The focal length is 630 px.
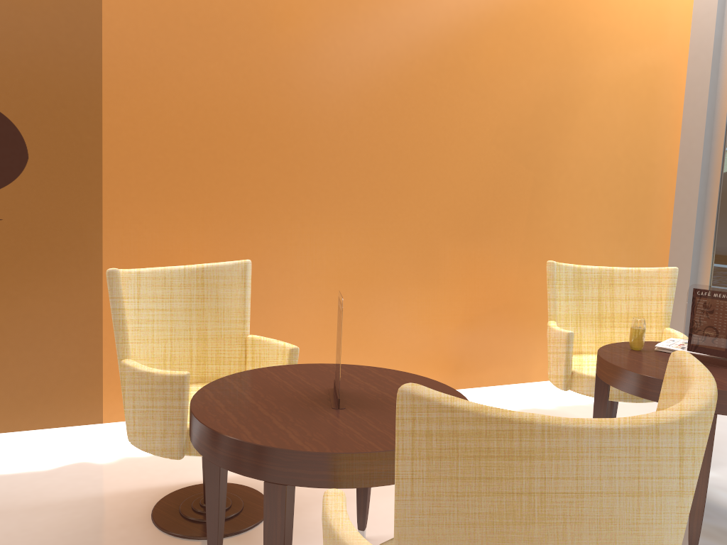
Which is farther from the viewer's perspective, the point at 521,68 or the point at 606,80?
the point at 606,80

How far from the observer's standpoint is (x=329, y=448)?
62.6 inches

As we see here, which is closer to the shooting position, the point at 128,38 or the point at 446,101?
the point at 128,38

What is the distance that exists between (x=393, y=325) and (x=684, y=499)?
287 cm

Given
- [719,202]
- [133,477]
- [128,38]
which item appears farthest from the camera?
[719,202]

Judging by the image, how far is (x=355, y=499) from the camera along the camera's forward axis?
9.08 ft

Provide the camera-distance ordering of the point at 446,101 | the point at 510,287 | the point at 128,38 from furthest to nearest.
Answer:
the point at 510,287 > the point at 446,101 > the point at 128,38

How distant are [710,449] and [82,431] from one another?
2961mm

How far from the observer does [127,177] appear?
3.19 m

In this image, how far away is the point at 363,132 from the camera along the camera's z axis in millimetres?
3680

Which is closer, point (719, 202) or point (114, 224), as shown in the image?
point (114, 224)

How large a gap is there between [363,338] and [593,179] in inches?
79.6

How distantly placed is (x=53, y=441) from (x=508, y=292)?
9.40 ft

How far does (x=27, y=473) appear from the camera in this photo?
2885 millimetres

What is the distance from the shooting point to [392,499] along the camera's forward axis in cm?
278

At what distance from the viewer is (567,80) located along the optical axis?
13.9 ft

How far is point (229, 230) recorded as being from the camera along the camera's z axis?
135 inches

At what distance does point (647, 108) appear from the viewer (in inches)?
180

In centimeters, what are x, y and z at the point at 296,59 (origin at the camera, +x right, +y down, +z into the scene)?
(-37, -118, 347)

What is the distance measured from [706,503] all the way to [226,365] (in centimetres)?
228

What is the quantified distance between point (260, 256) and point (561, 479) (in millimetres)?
2749

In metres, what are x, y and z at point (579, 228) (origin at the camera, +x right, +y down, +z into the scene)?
(1.52, -0.31, 4.43)

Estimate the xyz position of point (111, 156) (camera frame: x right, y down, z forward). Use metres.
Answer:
(-1.26, -0.58, 3.14)
